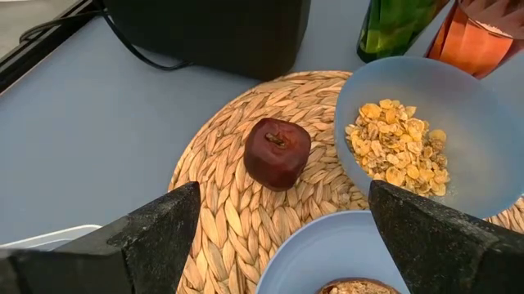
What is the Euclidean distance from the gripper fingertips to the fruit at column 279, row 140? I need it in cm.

The fingertips are 11.6 centimeters from the fruit at column 279, row 140.

